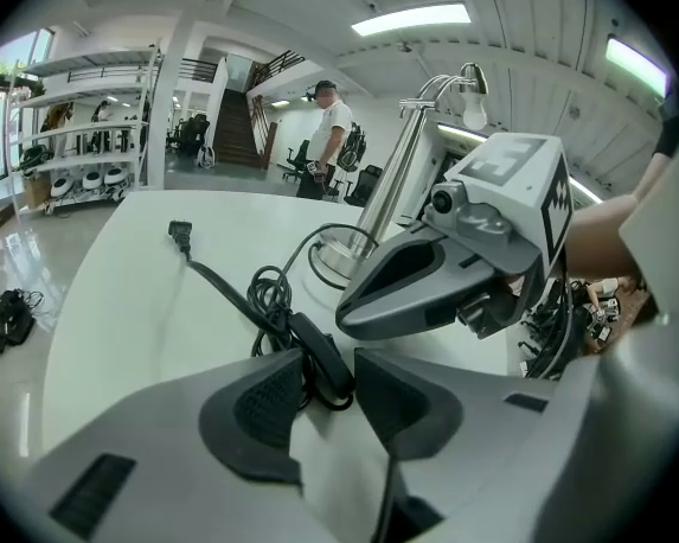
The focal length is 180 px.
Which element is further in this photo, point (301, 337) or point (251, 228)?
point (251, 228)

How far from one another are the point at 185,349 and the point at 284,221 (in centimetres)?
27.1

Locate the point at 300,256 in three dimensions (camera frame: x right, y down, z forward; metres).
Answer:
(-0.051, -0.019, 0.230)

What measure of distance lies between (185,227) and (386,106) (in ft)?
13.856

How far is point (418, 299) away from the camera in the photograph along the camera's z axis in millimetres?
98

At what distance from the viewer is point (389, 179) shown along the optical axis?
214mm

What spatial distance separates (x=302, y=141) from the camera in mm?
3618

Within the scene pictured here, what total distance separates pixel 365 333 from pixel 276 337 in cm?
5.9

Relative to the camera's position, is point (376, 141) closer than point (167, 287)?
No

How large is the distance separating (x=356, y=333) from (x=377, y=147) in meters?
3.883

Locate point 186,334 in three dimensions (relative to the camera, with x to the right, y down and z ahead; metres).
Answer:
(-0.106, 0.046, 0.097)

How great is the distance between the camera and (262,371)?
6.3 centimetres

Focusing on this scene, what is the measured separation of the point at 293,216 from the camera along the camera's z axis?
0.354 meters

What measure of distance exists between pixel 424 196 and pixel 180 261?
511.5 centimetres

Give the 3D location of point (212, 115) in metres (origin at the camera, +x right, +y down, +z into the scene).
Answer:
(-2.694, -3.397, 2.524)

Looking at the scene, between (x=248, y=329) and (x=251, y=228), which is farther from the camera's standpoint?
(x=251, y=228)

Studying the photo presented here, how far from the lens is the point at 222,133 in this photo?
2924mm

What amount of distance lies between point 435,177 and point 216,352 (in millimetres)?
5332

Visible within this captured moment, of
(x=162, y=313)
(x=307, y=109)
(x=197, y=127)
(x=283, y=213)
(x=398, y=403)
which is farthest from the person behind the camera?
(x=307, y=109)

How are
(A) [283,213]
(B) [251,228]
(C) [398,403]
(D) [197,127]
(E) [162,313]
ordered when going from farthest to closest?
(D) [197,127]
(A) [283,213]
(B) [251,228]
(E) [162,313]
(C) [398,403]

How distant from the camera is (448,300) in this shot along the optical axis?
0.304 ft

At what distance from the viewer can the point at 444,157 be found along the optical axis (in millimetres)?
3767

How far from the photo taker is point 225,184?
252.6cm
